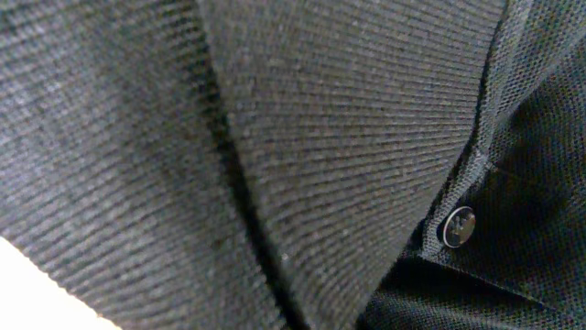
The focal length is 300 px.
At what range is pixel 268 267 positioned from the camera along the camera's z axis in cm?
5.5

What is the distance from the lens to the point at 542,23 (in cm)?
9.7

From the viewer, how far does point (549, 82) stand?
0.350 ft

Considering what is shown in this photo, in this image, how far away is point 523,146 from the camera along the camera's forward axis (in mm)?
115

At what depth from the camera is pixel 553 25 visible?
0.10m
